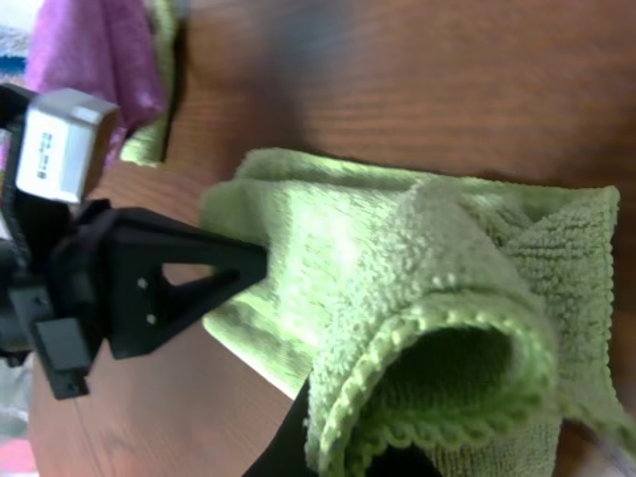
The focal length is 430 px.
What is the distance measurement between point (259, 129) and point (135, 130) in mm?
161

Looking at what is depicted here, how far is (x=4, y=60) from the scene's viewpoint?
0.975 meters

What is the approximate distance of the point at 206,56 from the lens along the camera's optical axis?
13.21 inches

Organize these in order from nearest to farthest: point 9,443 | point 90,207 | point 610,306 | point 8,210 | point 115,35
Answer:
point 610,306 < point 8,210 < point 90,207 < point 115,35 < point 9,443

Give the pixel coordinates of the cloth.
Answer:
(359, 265)

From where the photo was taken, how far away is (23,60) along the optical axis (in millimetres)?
989

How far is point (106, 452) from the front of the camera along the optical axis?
0.477 m

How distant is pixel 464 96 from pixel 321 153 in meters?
0.083

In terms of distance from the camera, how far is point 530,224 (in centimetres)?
12.8

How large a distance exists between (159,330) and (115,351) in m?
0.023

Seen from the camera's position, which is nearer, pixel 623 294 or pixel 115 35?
pixel 623 294

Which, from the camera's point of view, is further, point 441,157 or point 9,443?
point 9,443

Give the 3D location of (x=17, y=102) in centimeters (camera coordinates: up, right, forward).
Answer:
(5.4, -11.9, 17.7)

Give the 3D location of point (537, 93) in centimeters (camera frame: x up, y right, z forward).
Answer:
(4.8, 7.3, 13.9)

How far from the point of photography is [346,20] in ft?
0.699

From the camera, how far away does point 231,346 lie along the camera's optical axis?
0.247 m

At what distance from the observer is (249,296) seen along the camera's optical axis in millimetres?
242

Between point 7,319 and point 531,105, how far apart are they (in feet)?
0.776
